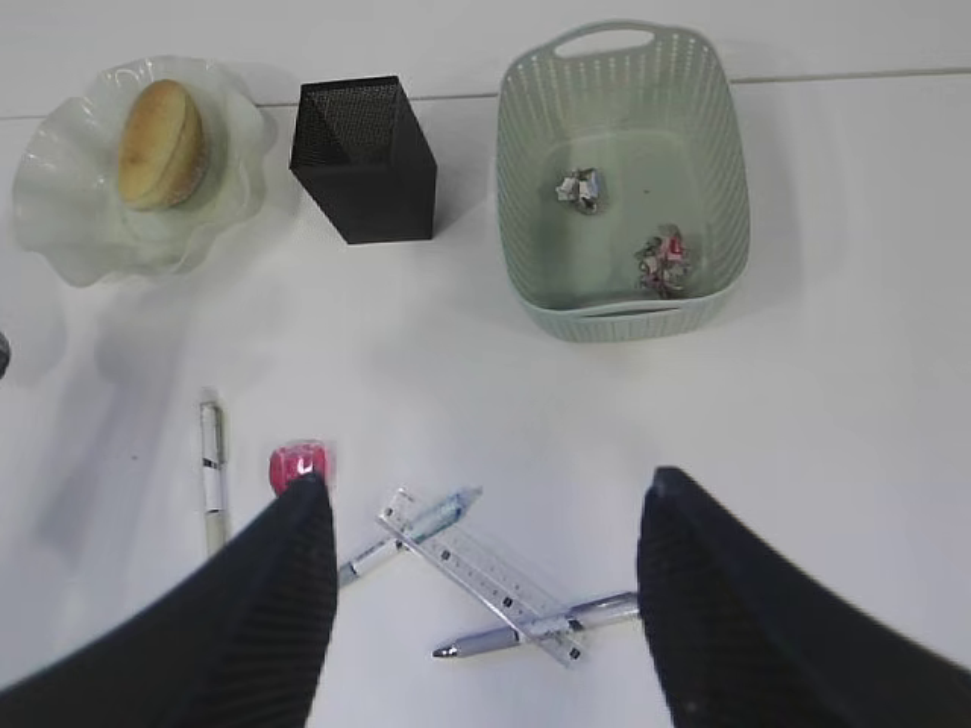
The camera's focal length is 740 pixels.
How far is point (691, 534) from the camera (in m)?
0.09
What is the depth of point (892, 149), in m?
0.54
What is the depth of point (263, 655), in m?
0.09
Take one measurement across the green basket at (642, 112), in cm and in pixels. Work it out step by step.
True span ≈ 16.0 cm
Opposite edges: (498, 190), (744, 170)
Span in the image = sqrt((744 - 498)^2 + (190 - 170)^2) = 247 px
